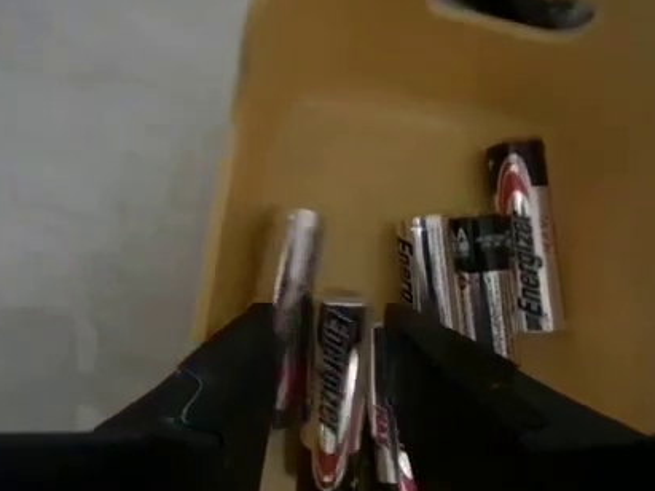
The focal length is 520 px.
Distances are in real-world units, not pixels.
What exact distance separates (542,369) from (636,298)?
2.7 cm

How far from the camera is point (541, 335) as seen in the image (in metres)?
0.14

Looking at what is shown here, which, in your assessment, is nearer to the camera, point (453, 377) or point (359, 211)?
point (453, 377)

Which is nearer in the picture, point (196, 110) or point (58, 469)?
point (58, 469)

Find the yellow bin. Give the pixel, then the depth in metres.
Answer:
(402, 56), 0.115 metres

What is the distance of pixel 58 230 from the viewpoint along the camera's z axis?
0.12 meters

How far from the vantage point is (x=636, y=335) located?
0.413ft

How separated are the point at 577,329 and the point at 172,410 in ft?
0.36

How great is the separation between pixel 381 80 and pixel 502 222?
4.5 cm

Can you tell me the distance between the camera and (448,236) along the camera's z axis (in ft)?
0.41

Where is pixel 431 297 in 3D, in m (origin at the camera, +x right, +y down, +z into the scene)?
(0.023, 0.012, 0.121)

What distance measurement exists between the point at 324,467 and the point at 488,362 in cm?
4.2

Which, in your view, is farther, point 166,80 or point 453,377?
point 166,80

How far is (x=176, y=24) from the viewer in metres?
0.13

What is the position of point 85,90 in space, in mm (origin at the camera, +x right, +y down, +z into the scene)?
(-60, -38, 122)

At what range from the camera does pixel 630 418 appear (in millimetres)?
125

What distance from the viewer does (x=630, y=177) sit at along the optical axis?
0.13 meters

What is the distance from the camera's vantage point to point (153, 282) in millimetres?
124
